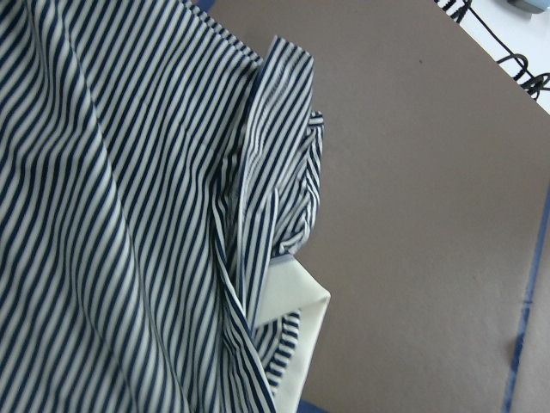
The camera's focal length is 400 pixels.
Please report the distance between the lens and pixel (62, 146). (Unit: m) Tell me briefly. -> Pixel (62, 146) is at a depth of 0.226 meters.
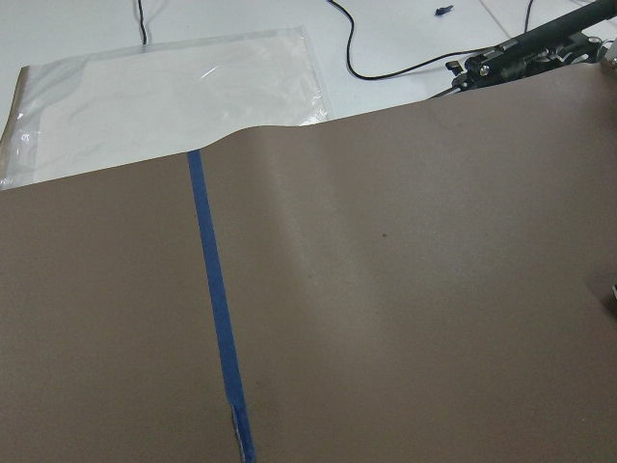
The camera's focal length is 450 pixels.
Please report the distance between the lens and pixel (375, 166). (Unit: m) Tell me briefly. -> Pixel (375, 166) is at a depth of 0.349 meters.
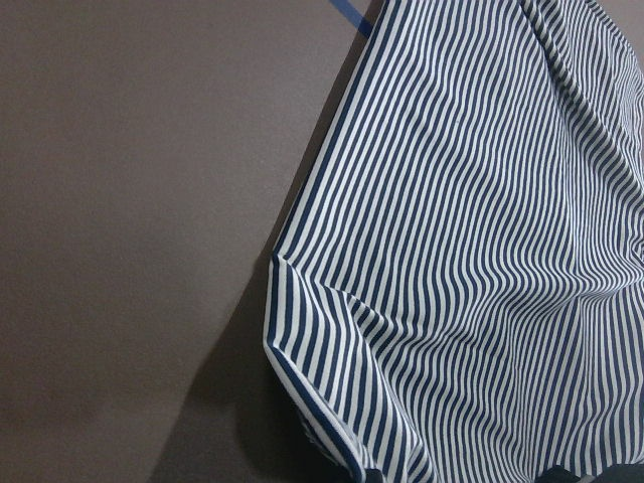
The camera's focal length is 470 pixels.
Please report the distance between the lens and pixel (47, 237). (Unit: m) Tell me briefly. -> Pixel (47, 237) is at a depth of 0.162 meters.
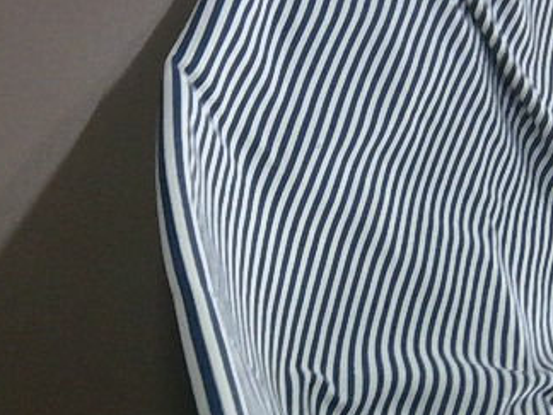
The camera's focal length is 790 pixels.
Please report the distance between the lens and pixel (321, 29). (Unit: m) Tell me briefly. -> Pixel (321, 29) is at a depth of 0.366 meters.
